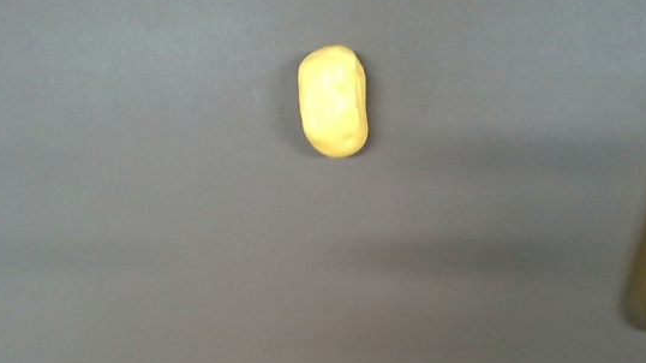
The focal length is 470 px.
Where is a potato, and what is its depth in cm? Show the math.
Pixel: (330, 75)
Edges: (330, 46), (335, 156)
Size in the image = √((335 − 330)² + (156 − 46)²) = 110 px
Real size ≈ 8.9 cm
Depth = focal length × real size / size in the image = 470 × 8.9 / 110 = 38.0 cm
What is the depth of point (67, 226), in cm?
46.8
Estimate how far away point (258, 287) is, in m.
0.48
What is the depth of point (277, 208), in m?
0.45
